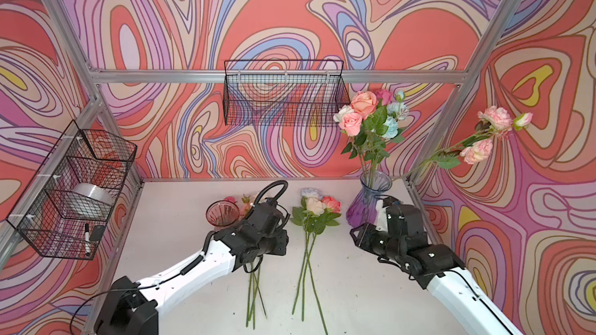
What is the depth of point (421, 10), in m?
0.807
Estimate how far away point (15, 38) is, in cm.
65.5
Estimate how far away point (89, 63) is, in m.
0.880
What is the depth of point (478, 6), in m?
0.804
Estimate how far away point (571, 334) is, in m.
0.629
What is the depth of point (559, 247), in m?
0.650
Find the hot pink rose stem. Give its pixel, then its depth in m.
(385, 97), 0.881 m
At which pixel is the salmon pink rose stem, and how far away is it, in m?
(364, 103), 0.779 m
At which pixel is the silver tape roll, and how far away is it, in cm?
(86, 193), 74.9 cm
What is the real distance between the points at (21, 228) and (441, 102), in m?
1.288
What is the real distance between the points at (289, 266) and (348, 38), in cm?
74.0
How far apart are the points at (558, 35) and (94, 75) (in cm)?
121.9
